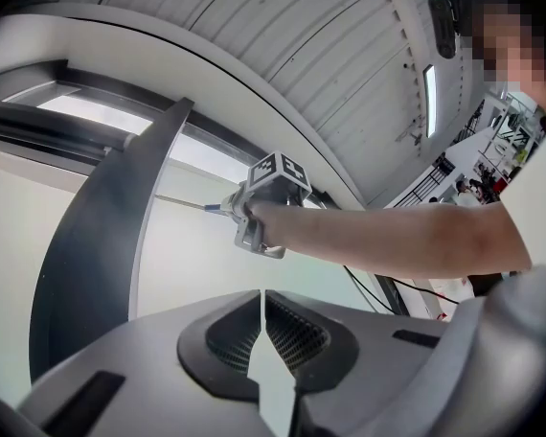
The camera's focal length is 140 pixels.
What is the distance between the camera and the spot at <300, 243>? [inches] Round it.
8 in

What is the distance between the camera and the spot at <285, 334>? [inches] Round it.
3 in

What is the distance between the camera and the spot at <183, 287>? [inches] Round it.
9 in

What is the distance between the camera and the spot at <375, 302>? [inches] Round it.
35 in

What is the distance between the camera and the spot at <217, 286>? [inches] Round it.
11 in

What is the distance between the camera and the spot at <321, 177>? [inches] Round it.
62 in

